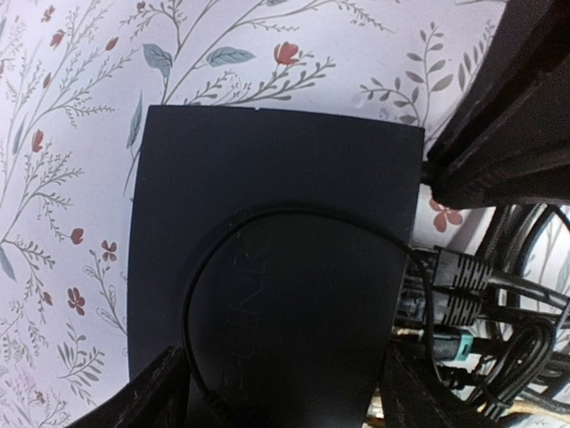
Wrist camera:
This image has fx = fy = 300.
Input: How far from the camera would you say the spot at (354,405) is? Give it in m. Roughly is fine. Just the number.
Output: 0.09
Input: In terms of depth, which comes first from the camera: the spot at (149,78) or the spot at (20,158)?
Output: spot at (149,78)
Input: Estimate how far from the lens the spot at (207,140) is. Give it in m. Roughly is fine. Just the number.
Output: 0.10
